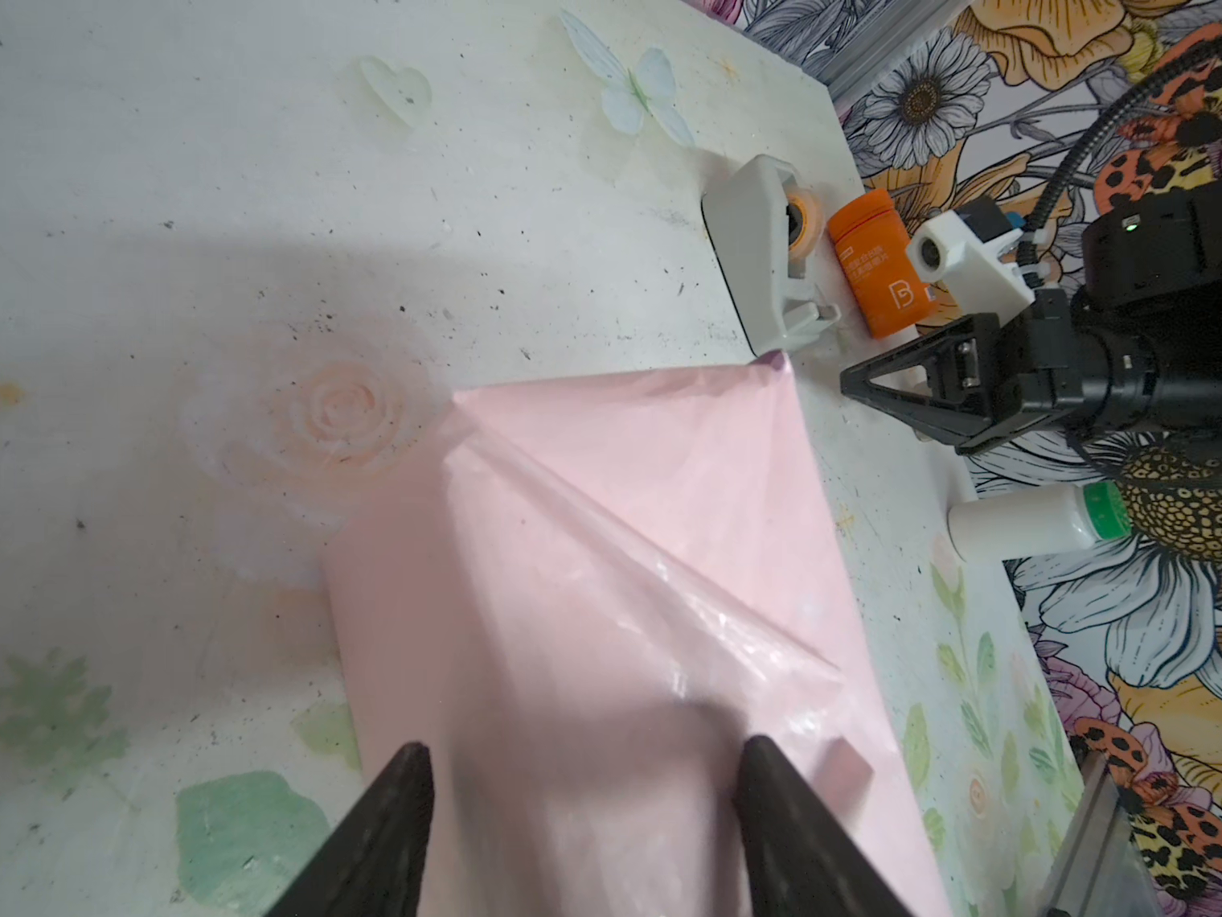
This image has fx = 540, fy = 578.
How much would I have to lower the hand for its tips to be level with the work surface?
11.5 centimeters.

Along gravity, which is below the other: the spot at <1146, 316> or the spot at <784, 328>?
The spot at <784, 328>.

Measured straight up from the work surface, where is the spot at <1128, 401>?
15.0 centimeters.

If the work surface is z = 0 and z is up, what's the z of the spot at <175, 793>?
0.0 centimeters.

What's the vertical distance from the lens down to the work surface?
20.3 centimeters.

